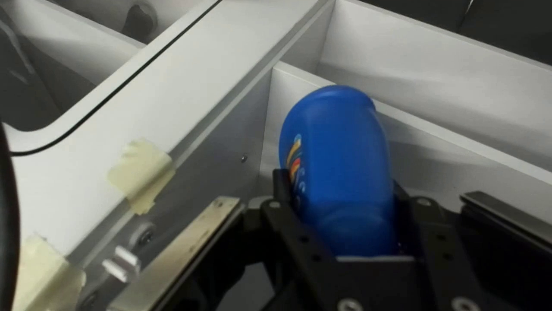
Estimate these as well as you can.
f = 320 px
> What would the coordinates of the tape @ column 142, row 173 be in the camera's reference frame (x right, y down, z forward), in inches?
(-2.2, 0.3, 5.3)
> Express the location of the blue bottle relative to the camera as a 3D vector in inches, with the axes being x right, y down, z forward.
(1.0, 0.0, 5.5)
